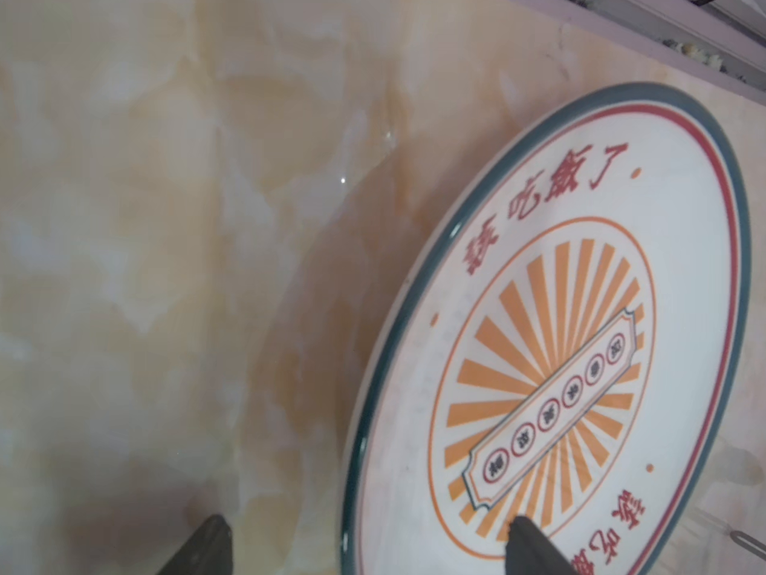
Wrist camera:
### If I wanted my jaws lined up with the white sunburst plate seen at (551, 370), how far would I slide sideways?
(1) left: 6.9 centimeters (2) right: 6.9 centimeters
(2)

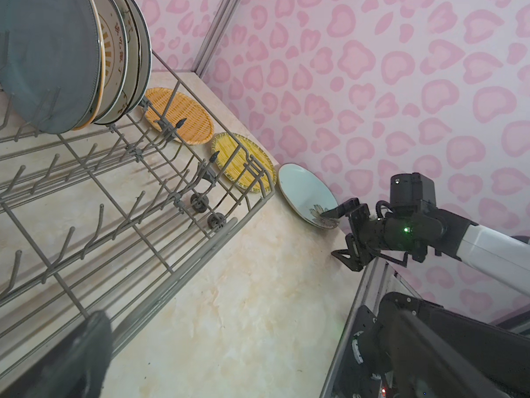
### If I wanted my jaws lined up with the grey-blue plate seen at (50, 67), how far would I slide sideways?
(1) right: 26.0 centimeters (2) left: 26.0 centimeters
(2)

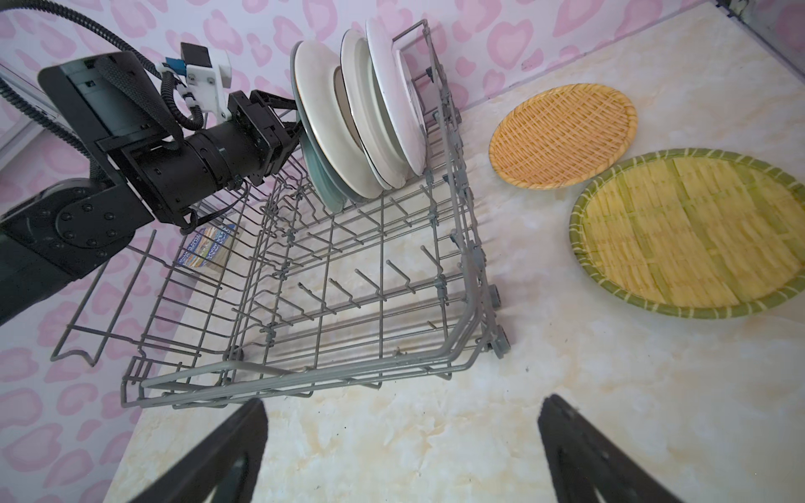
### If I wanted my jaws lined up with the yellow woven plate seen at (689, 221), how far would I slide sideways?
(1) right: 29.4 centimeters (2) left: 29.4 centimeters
(1)

